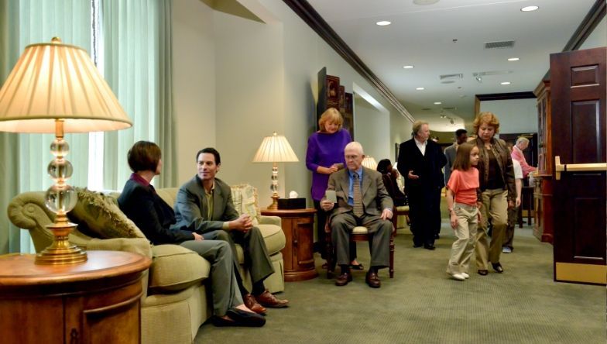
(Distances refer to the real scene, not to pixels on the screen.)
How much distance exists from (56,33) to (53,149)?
1325mm

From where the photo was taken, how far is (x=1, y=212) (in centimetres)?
229

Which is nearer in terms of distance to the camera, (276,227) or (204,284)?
(204,284)

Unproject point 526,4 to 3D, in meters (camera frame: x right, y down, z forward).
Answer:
(2.44, -1.84, 5.48)

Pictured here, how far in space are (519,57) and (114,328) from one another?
8033mm

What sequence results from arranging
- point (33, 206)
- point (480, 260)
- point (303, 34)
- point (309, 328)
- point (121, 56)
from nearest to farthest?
point (33, 206) → point (309, 328) → point (121, 56) → point (480, 260) → point (303, 34)

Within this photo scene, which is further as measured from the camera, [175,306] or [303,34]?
[303,34]

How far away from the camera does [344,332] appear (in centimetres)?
272

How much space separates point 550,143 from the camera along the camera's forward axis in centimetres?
625

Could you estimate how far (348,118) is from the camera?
7.06 metres

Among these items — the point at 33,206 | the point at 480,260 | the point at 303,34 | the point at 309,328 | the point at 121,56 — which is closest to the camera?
the point at 33,206

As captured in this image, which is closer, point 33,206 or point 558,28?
point 33,206

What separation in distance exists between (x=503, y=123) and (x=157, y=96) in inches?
393

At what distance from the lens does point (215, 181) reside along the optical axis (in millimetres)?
3359

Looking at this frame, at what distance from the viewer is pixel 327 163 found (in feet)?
15.4

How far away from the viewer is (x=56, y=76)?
1.61m

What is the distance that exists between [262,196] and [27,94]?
139 inches

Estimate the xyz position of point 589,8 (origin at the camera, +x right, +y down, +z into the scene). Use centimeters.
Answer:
(320, -183, 560)

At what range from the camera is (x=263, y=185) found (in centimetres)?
504

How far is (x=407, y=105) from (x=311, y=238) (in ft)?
34.1

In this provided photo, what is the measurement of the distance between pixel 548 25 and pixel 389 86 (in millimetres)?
4630

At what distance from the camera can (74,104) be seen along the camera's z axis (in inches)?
62.4

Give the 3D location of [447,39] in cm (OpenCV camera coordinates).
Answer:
(198, -183, 688)
